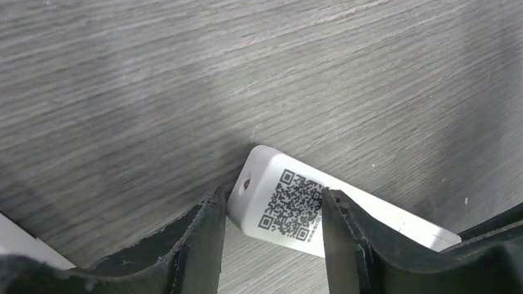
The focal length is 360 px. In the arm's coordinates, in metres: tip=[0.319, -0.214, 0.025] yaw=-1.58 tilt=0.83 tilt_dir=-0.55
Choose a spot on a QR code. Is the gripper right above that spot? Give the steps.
QR code: at (290, 218)
Spot straight below the gripper: (278, 195)
Error right in the picture ~ 0.002 m
Error up in the picture ~ -0.010 m
Picture right, in the arm's axes = (cos(yaw), sin(yaw)) = (cos(-1.58), sin(-1.58)) = (-0.009, -1.000)
Picture up, in the arm's axes = (-sin(yaw), cos(yaw)) = (1.000, -0.009)
Move = error right * picture right + error up * picture up = 0.002 * (-0.009, -1.000) + (-0.010) * (1.000, -0.009) = (-0.010, -0.002) m
New position = tip + move = (0.319, -0.214) + (-0.010, -0.002) = (0.309, -0.216) m
Length of the move = sqrt((-0.010)**2 + (-0.002)**2) = 0.010 m
Lined up (within 0.02 m)? 0.010 < 0.02, so yes
